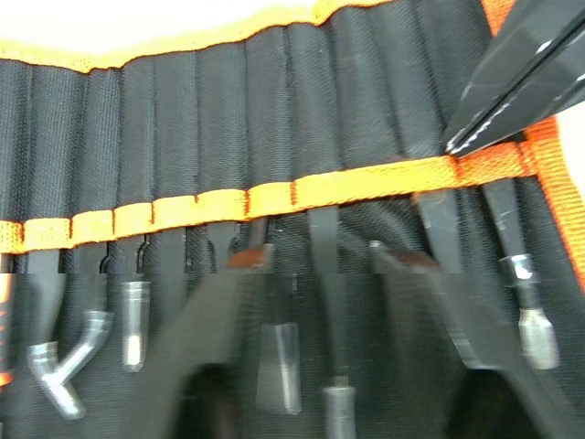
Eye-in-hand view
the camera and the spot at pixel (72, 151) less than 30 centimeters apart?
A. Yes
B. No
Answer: A
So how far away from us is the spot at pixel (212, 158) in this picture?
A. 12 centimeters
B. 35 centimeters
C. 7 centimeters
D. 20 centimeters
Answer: A
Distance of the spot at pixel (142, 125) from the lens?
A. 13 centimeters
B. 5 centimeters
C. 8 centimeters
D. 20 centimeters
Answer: A
